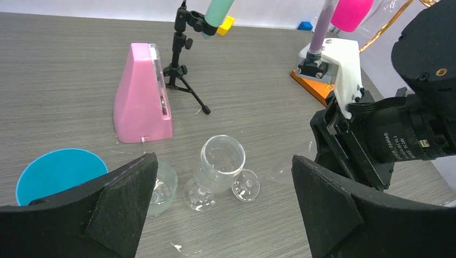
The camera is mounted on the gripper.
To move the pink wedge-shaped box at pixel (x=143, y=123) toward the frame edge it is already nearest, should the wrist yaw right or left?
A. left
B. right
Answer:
B
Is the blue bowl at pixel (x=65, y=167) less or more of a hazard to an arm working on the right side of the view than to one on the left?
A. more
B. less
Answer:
B
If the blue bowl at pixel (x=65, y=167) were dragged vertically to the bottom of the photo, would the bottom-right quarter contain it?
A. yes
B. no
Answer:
B
